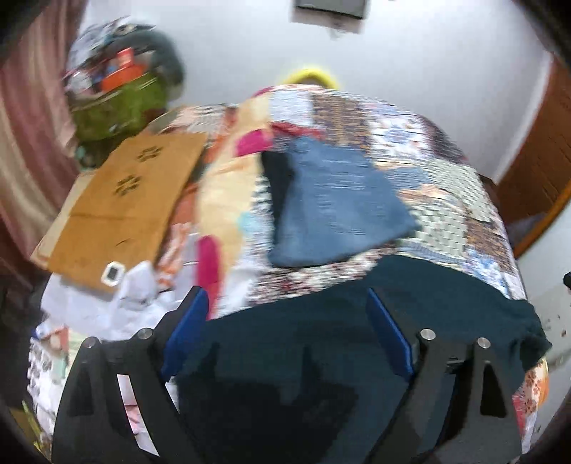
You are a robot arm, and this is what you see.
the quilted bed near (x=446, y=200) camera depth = 14 inches
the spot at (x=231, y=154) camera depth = 20 inches
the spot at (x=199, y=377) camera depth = 7 inches
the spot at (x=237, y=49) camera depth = 38 inches
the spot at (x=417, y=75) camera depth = 39 inches
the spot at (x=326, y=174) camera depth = 17 inches
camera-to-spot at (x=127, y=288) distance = 10 inches
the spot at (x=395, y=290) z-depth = 9 inches
